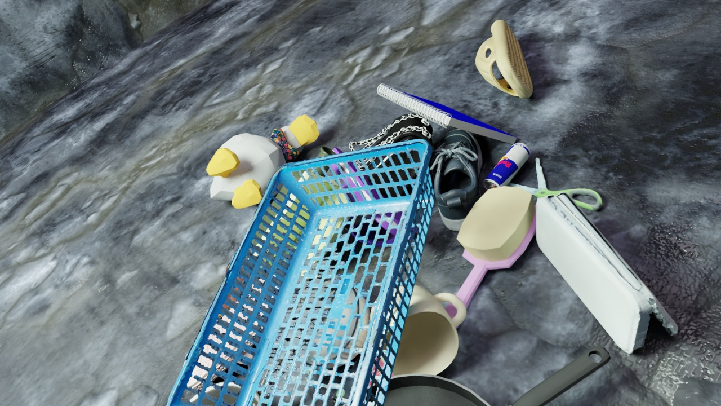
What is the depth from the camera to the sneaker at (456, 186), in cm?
84.1
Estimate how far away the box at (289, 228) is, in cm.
81.0
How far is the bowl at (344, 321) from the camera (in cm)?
69.9
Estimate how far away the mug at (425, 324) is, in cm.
64.7
